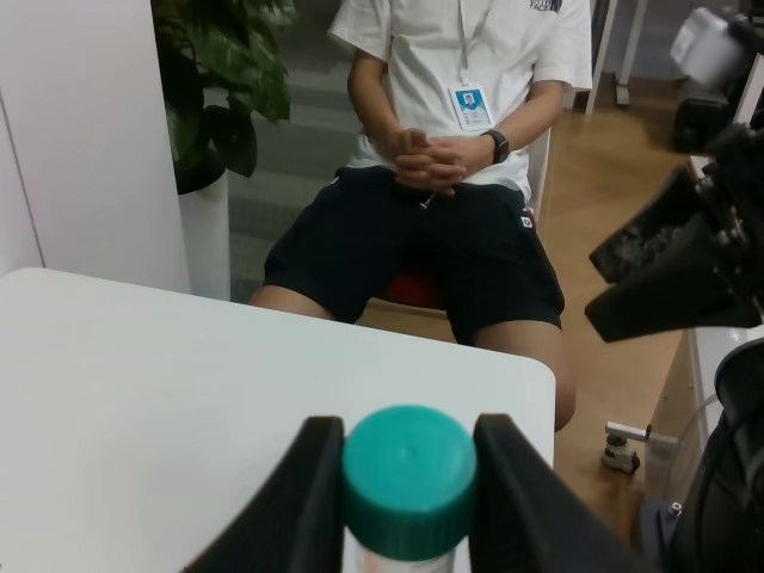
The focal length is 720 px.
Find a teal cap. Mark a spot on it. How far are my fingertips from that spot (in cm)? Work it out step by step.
Where the fingertips would meet: pixel (408, 467), depth ≈ 12.4 cm
Teal cap: pixel (410, 458), depth ≈ 10.6 cm
Forward = object depth - fingertip depth = 10.6 - 12.4 = -1.8 cm
Right of the fingertips ≈ 0.0 cm
Down from the fingertips ≈ -0.6 cm
Total distance = √(forward² + right² + down²) = √((-1.8)² + 0.0² + (-0.6)²) = 1.9 cm
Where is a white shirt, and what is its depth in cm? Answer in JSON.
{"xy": [531, 41], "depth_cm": 116.3}
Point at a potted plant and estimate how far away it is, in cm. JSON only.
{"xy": [216, 44], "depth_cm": 115.9}
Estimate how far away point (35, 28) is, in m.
0.689
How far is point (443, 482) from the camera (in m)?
0.101
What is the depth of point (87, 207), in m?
0.828
